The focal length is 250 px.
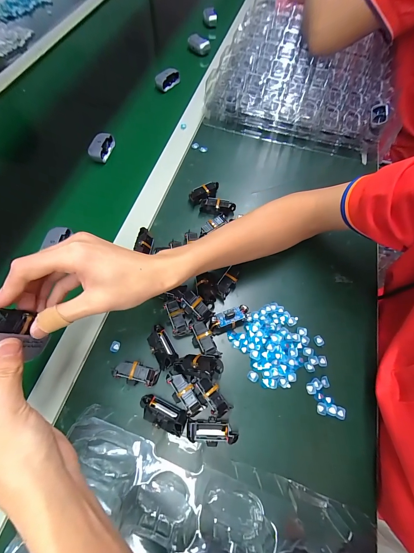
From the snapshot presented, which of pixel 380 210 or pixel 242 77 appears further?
pixel 242 77

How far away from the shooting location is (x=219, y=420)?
0.280 meters

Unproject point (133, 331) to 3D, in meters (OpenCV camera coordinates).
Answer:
(-0.096, 0.071, 0.323)

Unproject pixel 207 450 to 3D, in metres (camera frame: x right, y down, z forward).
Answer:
(0.001, 0.186, 0.264)

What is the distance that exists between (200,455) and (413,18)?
76.4 centimetres

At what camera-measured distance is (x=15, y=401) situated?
187 mm

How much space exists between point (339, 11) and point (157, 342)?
0.705 meters

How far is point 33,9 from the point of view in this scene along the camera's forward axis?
29.04 inches

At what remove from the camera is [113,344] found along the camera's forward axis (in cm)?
31.1

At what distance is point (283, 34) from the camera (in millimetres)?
590

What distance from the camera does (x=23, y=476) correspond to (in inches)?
6.54

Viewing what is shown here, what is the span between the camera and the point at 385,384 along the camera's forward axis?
0.850 ft

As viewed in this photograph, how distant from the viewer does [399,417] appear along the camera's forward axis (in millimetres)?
237

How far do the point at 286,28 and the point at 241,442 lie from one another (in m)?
0.855

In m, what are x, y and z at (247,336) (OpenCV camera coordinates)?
(0.052, 0.077, 0.318)

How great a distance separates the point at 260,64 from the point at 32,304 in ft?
2.052

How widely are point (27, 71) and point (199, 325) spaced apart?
2.459ft

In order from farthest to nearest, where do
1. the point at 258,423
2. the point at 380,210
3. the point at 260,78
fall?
the point at 260,78 > the point at 258,423 > the point at 380,210

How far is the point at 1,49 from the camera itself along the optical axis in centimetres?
60.4

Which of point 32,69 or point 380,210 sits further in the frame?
point 32,69

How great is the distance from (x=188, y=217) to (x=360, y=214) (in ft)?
0.793

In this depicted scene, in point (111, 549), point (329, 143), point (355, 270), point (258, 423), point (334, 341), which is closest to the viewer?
point (111, 549)
